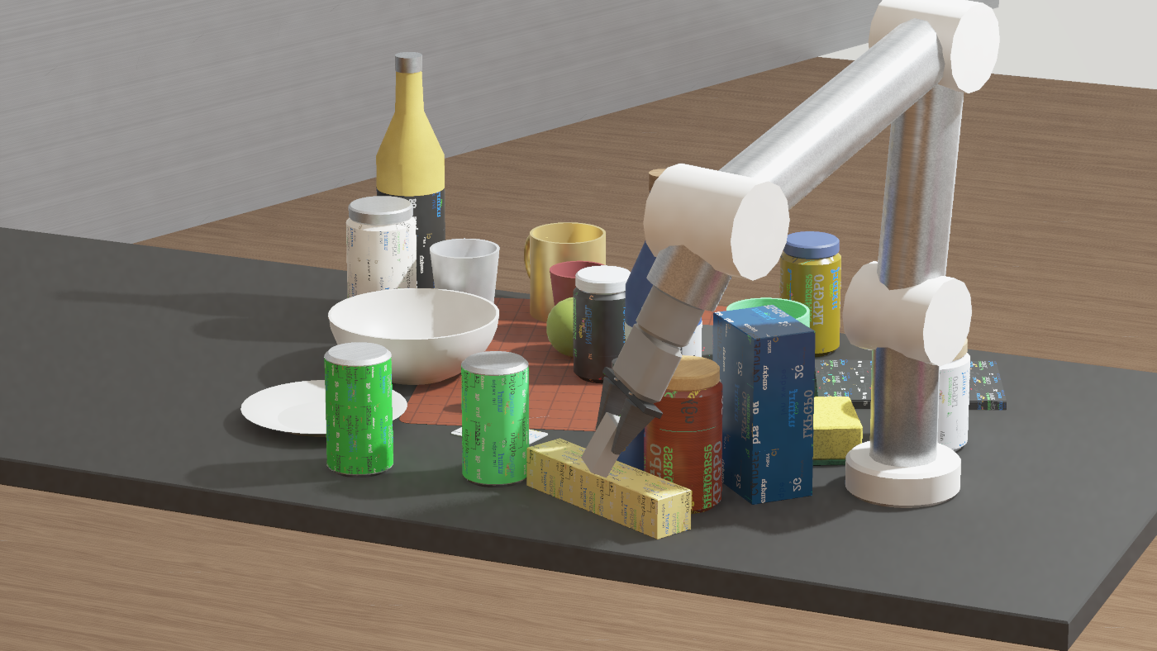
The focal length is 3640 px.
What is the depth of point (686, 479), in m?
3.478
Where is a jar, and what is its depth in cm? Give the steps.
Location: (380, 245)
Edge pixels: (380, 196), (382, 290)
Span in the image = √((382 − 380)² + (290 − 196)²) = 94 px
Physical span ≈ 10.5 cm
Distance = focal length × physical span / span in the image = 3640 × 10.5 / 94 = 406.6 cm
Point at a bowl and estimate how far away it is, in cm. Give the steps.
Location: (418, 329)
Edge pixels: (334, 336), (492, 336)
Span in the image = 492 − 334 = 158 px
Physical span ≈ 16.8 cm
Distance = focal length × physical span / span in the image = 3640 × 16.8 / 158 = 387.0 cm
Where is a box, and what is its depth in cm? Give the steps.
Location: (766, 402)
Edge pixels: (764, 306), (764, 502)
Span in the image = 502 − 306 = 196 px
Physical span ≈ 19.2 cm
Distance = focal length × physical span / span in the image = 3640 × 19.2 / 196 = 356.6 cm
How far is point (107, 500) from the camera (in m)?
3.613
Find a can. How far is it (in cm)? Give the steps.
Location: (495, 418)
Edge pixels: (495, 351), (495, 487)
Span in the image = 487 − 351 = 136 px
Physical span ≈ 13.3 cm
Distance = focal length × physical span / span in the image = 3640 × 13.3 / 136 = 356.0 cm
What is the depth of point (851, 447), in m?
3.621
